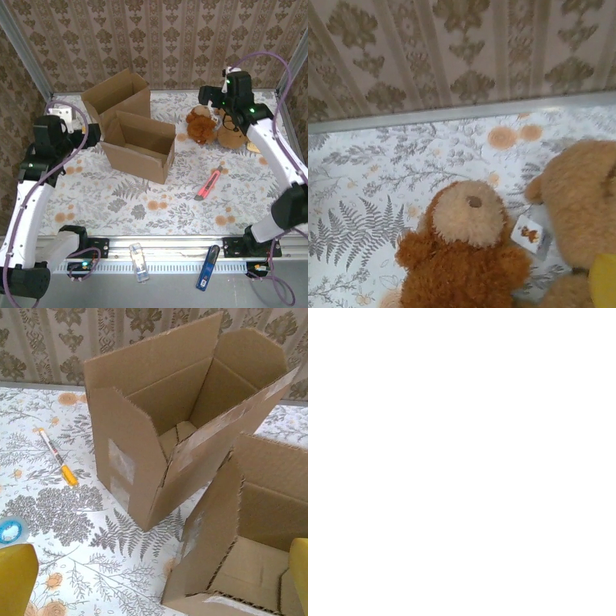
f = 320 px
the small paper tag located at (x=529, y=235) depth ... 367 mm
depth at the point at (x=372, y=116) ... 538 mm
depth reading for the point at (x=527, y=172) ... 433 mm
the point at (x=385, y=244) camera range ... 403 mm
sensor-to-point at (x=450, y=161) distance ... 457 mm
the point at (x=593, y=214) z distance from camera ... 294 mm
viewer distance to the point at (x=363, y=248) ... 403 mm
